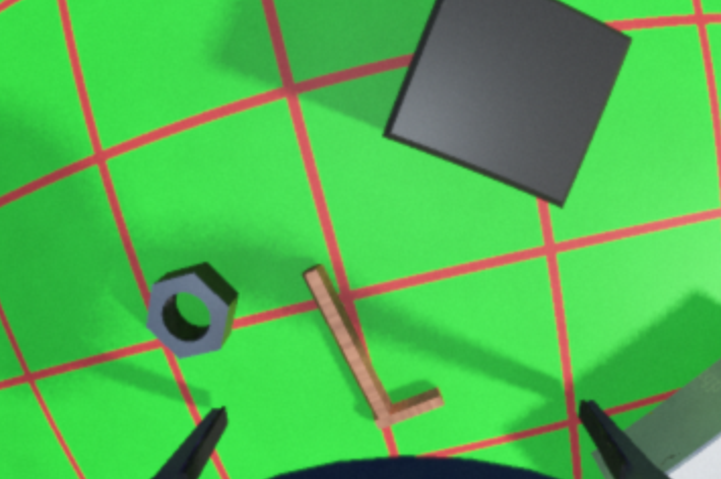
Operator: According to the camera on the gripper, do we move up or down to point at the hex key at x=360, y=356?
Robot: up
Operator: Estimate how far the block at x=506, y=82 sits to the left or right of the gripper tips.
Robot: right: 17 millimetres
Operator: what's the side-to-side gap from the fingers to the surface at x=559, y=431
Robot: right: 43 millimetres
Operator: The nut at x=177, y=323: how do the jaws need to move on all three axes to get there?
Robot: left: 55 millimetres, then up: 25 millimetres, then back: 1 millimetre
Operator: what sideways move puts the gripper in line with the hex key at x=360, y=356?
Robot: left: 10 millimetres
Operator: Please say distance from gripper finger tip until the surface at x=356, y=429.
Robot: 15 millimetres
Operator: If the hand keeps moving straight where it points, how far until the fingertips are level with the surface at x=683, y=358?
Robot: 6 millimetres
Operator: For the surface at x=683, y=358, what's the left/right correction for the gripper?
Robot: right: 78 millimetres
